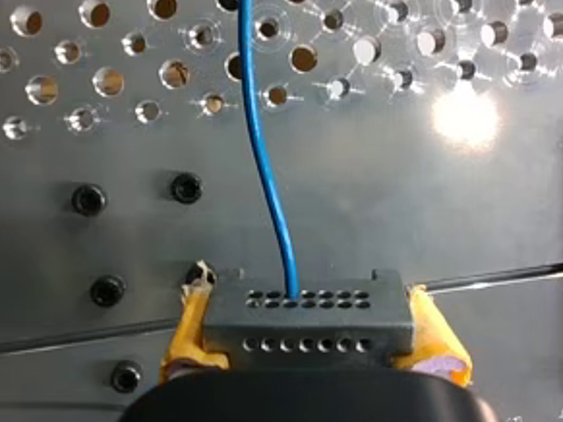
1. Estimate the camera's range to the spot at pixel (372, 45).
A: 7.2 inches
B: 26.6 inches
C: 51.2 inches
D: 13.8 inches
A
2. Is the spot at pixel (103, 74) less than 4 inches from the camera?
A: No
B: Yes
A
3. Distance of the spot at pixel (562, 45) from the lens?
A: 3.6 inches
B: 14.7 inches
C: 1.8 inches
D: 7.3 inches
D
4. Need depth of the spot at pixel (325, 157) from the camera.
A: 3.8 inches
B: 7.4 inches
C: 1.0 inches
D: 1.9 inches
B
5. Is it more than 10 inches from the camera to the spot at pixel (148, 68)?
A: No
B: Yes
A
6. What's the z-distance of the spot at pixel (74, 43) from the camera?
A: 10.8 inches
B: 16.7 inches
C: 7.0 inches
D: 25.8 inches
C
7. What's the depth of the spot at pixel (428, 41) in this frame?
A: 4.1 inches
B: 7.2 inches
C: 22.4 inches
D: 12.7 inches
B
